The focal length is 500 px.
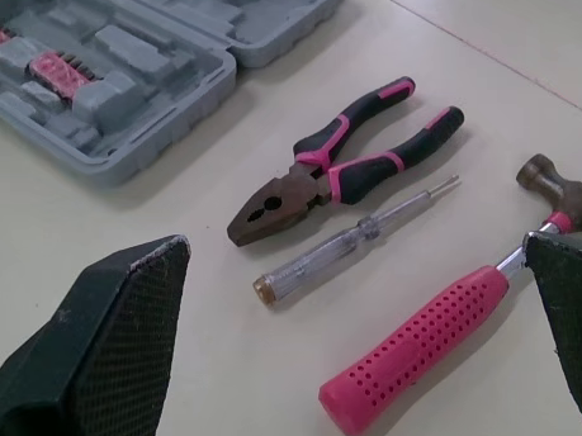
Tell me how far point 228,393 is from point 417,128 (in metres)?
0.180

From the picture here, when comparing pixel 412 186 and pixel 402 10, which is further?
pixel 402 10

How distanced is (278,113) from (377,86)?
6.7 cm

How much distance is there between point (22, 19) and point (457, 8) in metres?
0.318

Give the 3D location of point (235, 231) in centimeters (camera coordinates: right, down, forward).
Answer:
(-2.7, 0.6, 24.6)

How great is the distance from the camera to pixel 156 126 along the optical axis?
0.280 meters

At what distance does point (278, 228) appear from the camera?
0.249 meters

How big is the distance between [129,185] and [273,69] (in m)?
0.124

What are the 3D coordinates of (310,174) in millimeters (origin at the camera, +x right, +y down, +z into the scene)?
(10, -23, 261)

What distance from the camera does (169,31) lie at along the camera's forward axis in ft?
1.091

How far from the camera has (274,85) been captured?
0.317 m

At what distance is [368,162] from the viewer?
262 mm

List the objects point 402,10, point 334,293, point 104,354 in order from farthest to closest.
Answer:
point 402,10
point 334,293
point 104,354

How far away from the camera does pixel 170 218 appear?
0.852 feet

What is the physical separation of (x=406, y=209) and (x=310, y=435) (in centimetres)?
11.9

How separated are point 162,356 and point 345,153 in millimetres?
214

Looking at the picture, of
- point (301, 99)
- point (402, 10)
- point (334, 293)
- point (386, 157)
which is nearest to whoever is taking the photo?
point (334, 293)

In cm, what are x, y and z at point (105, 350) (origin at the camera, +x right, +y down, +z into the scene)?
(-2.4, 1.7, 6.5)

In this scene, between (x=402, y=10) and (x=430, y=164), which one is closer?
(x=430, y=164)

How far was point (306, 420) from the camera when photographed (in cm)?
19.9

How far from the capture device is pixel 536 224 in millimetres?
247

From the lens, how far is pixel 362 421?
0.191 metres

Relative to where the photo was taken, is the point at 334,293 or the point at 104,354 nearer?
the point at 104,354
